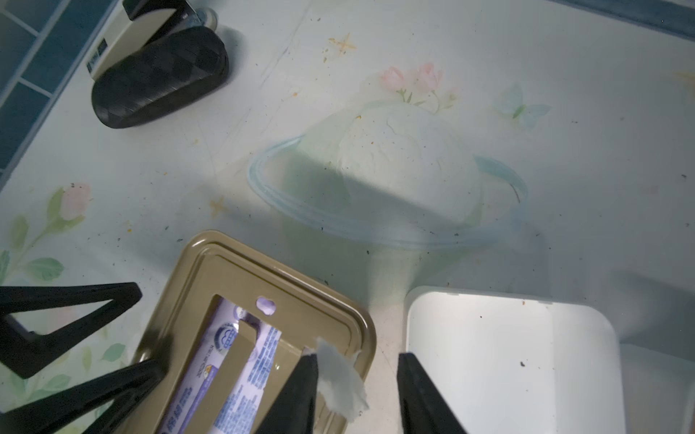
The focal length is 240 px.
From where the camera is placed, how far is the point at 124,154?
11.77 inches

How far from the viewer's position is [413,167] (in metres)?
0.247

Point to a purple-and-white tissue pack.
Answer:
(244, 377)

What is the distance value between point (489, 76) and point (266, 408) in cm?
33.5

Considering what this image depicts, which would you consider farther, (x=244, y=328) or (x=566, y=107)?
(x=566, y=107)

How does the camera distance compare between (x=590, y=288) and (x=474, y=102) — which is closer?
(x=590, y=288)

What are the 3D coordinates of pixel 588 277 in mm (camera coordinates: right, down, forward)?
(204, 43, 209)

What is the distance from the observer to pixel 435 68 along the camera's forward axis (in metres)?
0.262

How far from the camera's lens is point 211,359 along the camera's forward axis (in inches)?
6.50

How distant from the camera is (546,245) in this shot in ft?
0.716

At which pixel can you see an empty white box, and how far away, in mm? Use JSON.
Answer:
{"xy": [507, 357], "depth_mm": 205}

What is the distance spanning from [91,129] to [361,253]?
0.379 meters

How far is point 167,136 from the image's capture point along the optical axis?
29.5 cm

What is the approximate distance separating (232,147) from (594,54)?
1.270 feet

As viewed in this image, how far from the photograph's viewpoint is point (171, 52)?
26.4 cm

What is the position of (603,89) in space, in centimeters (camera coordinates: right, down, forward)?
(24.3, -12.2, 23.5)

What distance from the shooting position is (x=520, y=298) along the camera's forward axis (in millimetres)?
212

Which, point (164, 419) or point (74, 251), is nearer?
point (164, 419)

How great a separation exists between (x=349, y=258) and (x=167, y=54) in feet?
0.935
